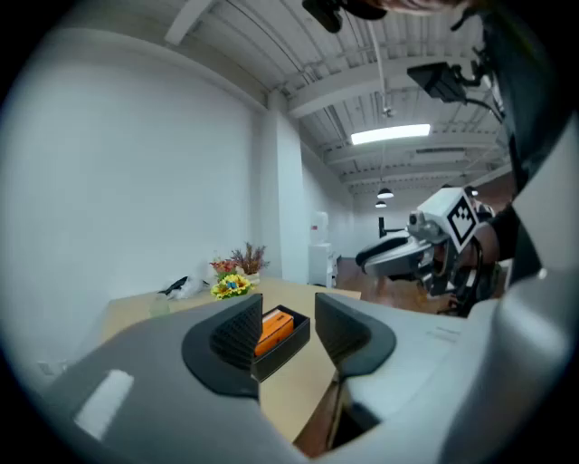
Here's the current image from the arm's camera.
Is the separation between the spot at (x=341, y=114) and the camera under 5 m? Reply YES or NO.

YES

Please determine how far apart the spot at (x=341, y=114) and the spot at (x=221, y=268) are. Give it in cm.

Approximately 320 cm.

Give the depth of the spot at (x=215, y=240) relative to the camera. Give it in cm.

I'd estimate 102 cm.

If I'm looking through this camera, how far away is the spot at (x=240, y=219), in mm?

The depth is 1243 mm.

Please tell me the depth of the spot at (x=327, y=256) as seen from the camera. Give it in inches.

I'd estimate 76 in.

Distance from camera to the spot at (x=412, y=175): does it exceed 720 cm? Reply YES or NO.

NO

